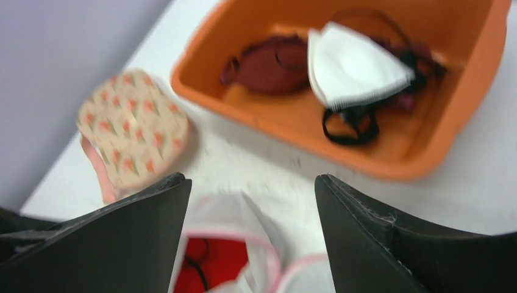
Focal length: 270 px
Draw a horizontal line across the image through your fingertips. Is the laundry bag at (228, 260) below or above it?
Below.

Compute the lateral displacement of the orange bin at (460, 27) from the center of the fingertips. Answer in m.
0.265 meters to the right.

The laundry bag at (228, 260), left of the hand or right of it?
Left.

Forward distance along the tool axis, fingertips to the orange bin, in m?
0.249 meters.

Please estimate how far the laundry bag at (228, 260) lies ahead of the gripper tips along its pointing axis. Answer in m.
0.017 meters.

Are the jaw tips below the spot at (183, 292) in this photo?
No.

